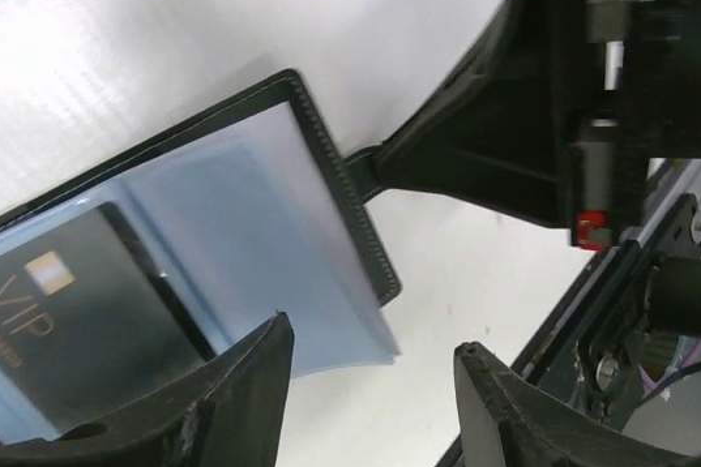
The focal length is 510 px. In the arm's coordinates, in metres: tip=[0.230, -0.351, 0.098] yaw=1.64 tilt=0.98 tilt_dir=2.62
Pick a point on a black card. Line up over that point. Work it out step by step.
Black card: pixel (86, 328)
Spot straight below the gripper: (272, 323)
Gap right in the picture ≈ -0.063 m
Gap up in the picture ≈ 0.005 m
Picture right, in the arm's axes = (cos(yaw), sin(yaw)) = (cos(1.64), sin(1.64)) = (-0.069, 0.998)
Picture up, in the arm's axes = (-sin(yaw), cos(yaw)) = (-0.998, -0.069)
Move = gap right × picture right + gap up × picture up = -0.063 × (-0.069, 0.998) + 0.005 × (-0.998, -0.069) = (-0.001, -0.063) m
Target = tip + move = (0.230, -0.351) + (-0.001, -0.063) = (0.229, -0.414) m
Distance to move = √((-0.001)² + (-0.063)²) = 0.063 m
Lined up before the move (within 0.02 m)? 0.063 ≥ 0.02, so no
